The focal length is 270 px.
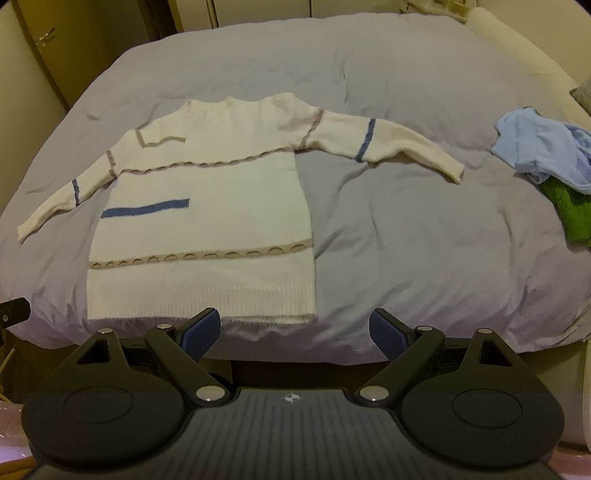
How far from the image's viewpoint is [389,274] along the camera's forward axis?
1.428 ft

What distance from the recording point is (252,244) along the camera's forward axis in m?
0.458

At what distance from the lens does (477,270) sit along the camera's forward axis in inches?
16.72

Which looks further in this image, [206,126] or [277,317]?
[206,126]

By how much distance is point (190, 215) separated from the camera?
491 mm

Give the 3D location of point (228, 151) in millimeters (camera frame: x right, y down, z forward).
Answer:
(-157, -232, 572)

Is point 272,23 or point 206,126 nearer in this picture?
point 206,126

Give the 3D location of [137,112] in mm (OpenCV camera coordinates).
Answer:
(-512, -454, 681)

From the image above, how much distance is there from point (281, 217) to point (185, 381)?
432 millimetres

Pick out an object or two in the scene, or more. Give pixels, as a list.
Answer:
- blue garment (535, 146)

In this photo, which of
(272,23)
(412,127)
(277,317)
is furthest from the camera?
(272,23)

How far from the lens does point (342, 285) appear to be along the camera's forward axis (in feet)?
1.409

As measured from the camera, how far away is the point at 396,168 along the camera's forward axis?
539mm

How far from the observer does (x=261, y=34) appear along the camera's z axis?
866 millimetres

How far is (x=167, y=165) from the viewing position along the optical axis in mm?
563

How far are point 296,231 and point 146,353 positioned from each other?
402 mm

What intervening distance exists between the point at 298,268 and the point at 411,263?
0.638 feet

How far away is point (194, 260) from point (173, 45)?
3.839 feet
